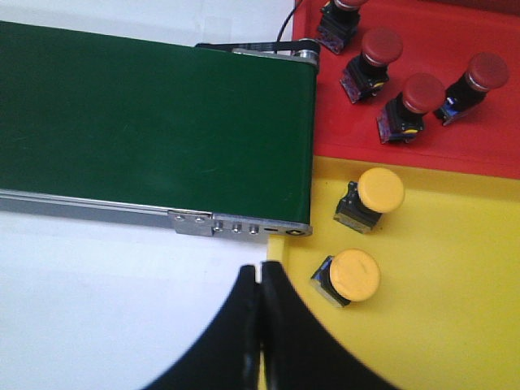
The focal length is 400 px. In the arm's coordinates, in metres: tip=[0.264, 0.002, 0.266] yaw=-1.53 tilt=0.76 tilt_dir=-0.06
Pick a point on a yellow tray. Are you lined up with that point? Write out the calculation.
Yellow tray: at (437, 328)
Going straight down, the gripper lands at: (240, 334)
Offset right in the image ≈ 0.176 m
Offset up in the image ≈ 0.003 m
Image right, in the arm's axes = (cos(yaw), sin(yaw)) = (cos(-1.53), sin(-1.53)) = (0.041, -0.999)
Image up, in the arm's axes = (-sin(yaw), cos(yaw)) = (0.999, 0.041)
Move = offset right * image right + offset up * image up = 0.176 * (0.041, -0.999) + 0.003 * (0.999, 0.041) = (0.010, -0.176) m
Goal = tip + move = (0.264, 0.002) + (0.010, -0.176) = (0.274, -0.174) m
Length of the move = sqrt(0.010^2 + (-0.176)^2) = 0.176 m
Lined up (within 0.02 m)? 0.176 >= 0.02, so no
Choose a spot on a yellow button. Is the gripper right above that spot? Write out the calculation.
Yellow button: at (354, 271)
Going straight down, the gripper lands at: (240, 334)
Offset right in the image ≈ 0.082 m
Offset up in the image ≈ 0.039 m
Image right, in the arm's axes = (cos(yaw), sin(yaw)) = (cos(-1.53), sin(-1.53)) = (0.041, -0.999)
Image up, in the arm's axes = (-sin(yaw), cos(yaw)) = (0.999, 0.041)
Move = offset right * image right + offset up * image up = 0.082 * (0.041, -0.999) + 0.039 * (0.999, 0.041) = (0.042, -0.080) m
Goal = tip + move = (0.264, 0.002) + (0.042, -0.080) = (0.306, -0.078) m
Length of the move = sqrt(0.042^2 + (-0.080)^2) = 0.090 m
Lined up (within 0.02 m)? 0.090 >= 0.02, so no
